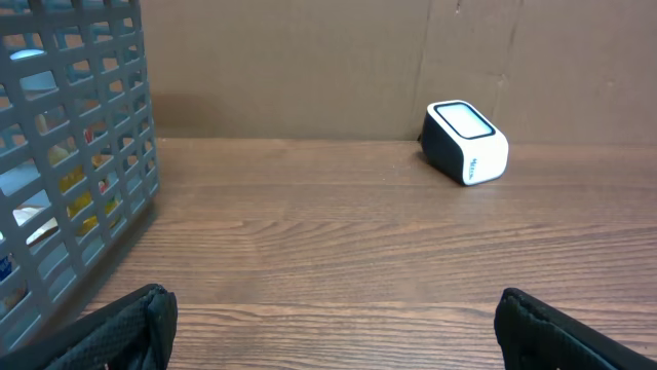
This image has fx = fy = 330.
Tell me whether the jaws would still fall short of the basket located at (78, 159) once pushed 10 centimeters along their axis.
yep
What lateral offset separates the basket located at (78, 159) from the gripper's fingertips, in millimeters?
left: 184 millimeters
